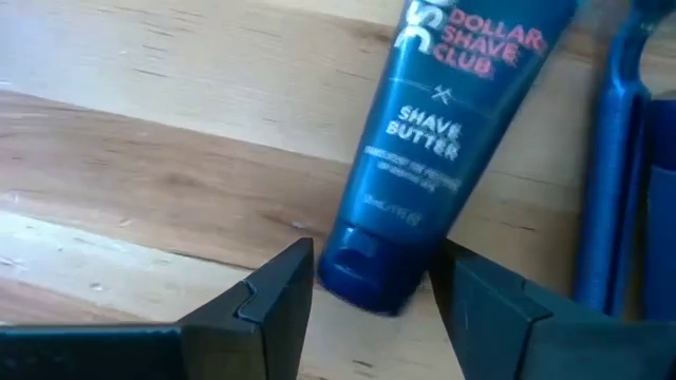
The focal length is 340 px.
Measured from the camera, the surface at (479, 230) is 11 centimetres away.
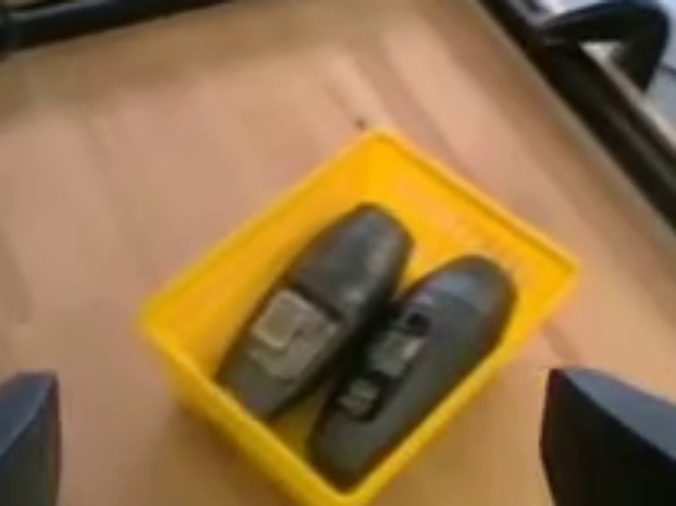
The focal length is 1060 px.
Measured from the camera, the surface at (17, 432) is 8 centimetres away.
